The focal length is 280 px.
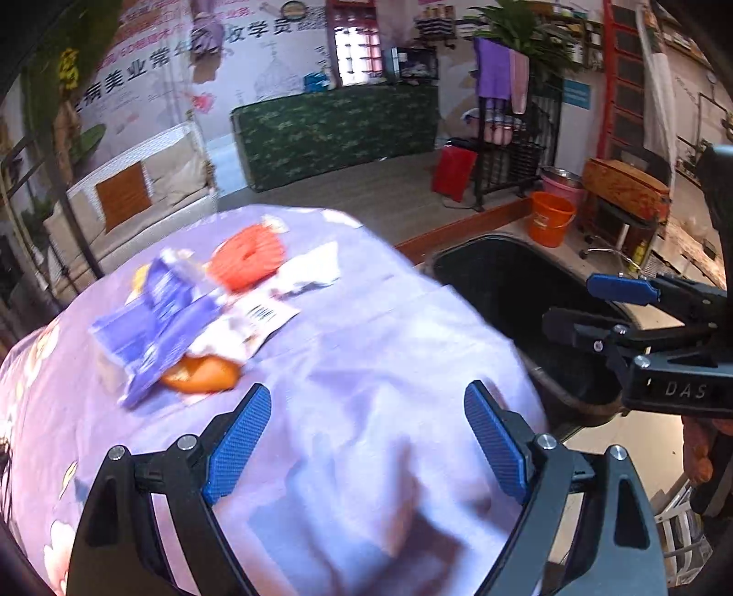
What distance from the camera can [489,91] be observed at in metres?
0.94

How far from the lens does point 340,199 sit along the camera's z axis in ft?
5.48

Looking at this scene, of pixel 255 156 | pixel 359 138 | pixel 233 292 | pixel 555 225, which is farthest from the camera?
pixel 359 138

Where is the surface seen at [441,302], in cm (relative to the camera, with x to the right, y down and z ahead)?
(6.1, -0.5, 22.7)

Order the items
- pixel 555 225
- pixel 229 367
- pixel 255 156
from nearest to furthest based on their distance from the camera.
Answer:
pixel 229 367 → pixel 555 225 → pixel 255 156

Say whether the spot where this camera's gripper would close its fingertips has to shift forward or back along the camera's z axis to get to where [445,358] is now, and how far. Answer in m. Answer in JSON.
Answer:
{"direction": "forward", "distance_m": 0.055}

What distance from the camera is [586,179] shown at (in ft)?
3.43

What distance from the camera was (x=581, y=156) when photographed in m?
1.40

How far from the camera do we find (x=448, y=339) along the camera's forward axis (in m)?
0.20

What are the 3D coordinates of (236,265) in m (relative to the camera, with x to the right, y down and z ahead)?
(-0.126, -0.042, 0.247)

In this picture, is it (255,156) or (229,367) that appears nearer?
(229,367)

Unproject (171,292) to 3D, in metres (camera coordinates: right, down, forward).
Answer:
(-0.162, -0.013, 0.191)

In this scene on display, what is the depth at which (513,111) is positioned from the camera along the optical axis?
1.09 m

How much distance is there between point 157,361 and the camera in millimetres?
169

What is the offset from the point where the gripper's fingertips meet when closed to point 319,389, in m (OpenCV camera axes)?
(-0.032, 0.020, 0.052)

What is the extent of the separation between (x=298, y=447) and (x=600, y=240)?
6.658 ft

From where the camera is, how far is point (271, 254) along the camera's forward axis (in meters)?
0.27

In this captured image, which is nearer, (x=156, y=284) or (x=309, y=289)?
(x=156, y=284)

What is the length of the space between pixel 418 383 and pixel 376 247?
7.02 inches

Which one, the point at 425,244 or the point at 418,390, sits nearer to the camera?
the point at 418,390

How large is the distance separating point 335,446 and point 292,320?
12.7 centimetres

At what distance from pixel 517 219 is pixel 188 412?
1.95 m

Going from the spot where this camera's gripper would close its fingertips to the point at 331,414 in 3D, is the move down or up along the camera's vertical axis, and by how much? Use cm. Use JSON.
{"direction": "down", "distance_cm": 3.1}

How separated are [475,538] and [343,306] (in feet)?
0.67

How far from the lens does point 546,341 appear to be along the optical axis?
387 millimetres

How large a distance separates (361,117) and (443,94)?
3.173 ft

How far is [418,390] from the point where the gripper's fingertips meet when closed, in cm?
5.4
